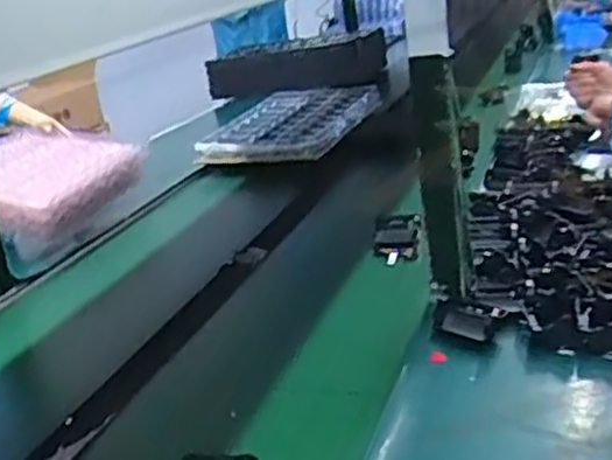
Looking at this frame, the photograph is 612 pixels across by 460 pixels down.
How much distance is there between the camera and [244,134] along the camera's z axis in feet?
5.80

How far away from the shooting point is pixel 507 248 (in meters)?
1.02

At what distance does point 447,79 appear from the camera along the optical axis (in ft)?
2.75

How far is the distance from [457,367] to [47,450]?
0.42 metres

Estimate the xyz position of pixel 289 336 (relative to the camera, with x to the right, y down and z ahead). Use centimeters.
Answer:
(-2.9, 18.8, 138.9)

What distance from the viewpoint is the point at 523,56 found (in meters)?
2.12

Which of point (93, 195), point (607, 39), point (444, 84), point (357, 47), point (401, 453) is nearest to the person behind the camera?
point (401, 453)

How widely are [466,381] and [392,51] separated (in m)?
1.74

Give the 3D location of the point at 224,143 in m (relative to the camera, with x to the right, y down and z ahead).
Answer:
(-0.176, -0.187, 1.697)

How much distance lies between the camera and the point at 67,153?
1.49 m

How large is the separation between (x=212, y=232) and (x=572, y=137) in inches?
26.35

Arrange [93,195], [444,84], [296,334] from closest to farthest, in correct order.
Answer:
[444,84], [296,334], [93,195]

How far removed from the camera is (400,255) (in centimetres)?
109.8

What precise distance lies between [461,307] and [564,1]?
5.515 feet

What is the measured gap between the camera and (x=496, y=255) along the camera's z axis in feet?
3.29

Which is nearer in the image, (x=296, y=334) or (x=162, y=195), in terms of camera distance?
(x=296, y=334)

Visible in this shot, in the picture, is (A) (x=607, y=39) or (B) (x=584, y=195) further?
(A) (x=607, y=39)

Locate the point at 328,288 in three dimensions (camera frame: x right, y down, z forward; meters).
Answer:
(0.037, 0.100, 1.335)

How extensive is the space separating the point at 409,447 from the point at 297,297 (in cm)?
67.3

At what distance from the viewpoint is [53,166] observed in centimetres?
147.9

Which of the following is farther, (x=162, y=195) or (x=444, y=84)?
(x=162, y=195)

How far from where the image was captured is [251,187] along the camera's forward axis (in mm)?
1587

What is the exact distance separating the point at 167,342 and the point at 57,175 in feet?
2.24
